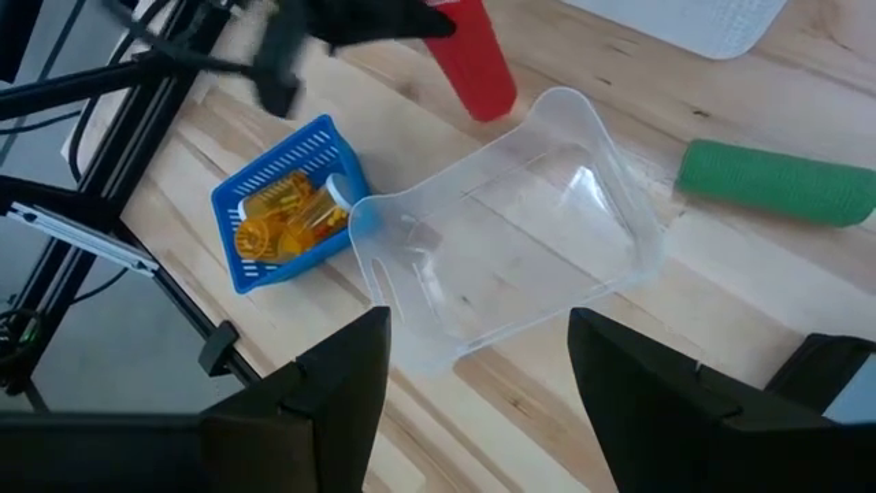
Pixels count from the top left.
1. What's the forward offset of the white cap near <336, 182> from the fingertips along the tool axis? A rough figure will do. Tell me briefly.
296 mm along the approach axis.
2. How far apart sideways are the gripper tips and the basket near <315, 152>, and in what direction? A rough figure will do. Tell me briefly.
For the basket near <315, 152>: 131 mm to the left.
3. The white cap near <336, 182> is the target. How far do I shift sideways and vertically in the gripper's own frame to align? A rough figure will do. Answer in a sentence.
It's 103 mm to the left and 29 mm down in the gripper's frame.
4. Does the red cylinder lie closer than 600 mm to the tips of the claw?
Yes.
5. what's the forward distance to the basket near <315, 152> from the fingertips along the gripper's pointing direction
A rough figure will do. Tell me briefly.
Approx. 340 mm.
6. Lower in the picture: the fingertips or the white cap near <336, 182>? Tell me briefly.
The fingertips are lower in the picture.
